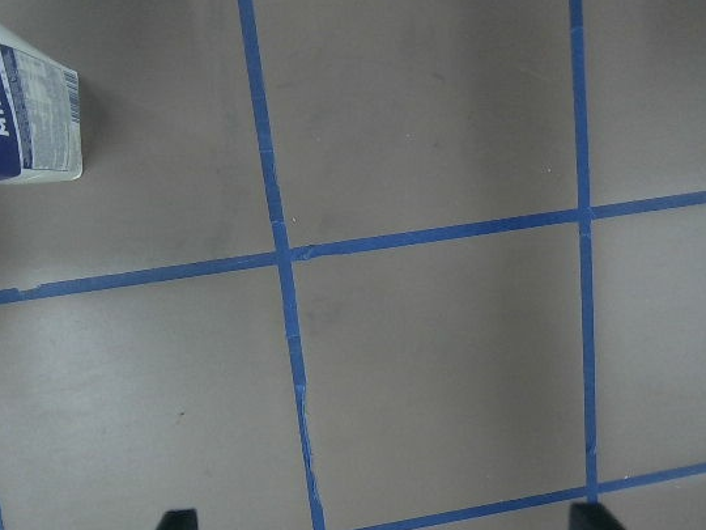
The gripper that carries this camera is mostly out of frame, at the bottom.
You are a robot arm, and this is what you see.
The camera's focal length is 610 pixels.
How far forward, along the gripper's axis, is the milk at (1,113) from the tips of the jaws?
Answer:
0.154 m
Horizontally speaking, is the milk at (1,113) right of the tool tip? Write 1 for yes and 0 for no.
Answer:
0
